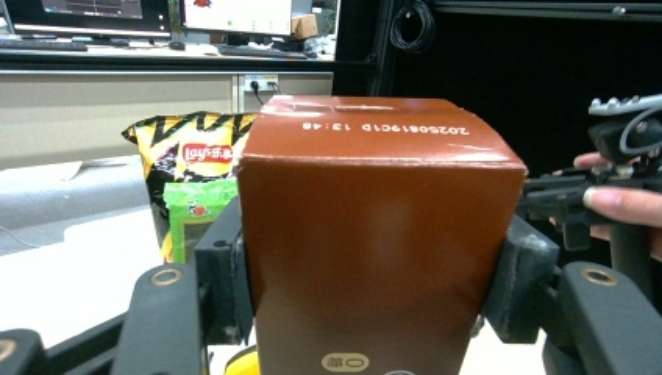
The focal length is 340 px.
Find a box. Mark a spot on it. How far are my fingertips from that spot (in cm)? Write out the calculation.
Where the fingertips would meet: pixel (359, 210), depth: about 11.4 cm
Box: pixel (380, 177), depth: about 6.5 cm
Ahead = object depth - fingertip depth = 6.5 - 11.4 = -4.9 cm
Right of the fingertips: about 0.0 cm
Down from the fingertips: about -0.9 cm
Distance = sqrt(ahead^2 + right^2 + down^2) = sqrt((-4.9)^2 + 0.0^2 + (-0.9)^2) = 5.0 cm
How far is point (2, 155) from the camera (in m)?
1.231
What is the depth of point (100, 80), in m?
1.307
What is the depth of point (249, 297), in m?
0.079
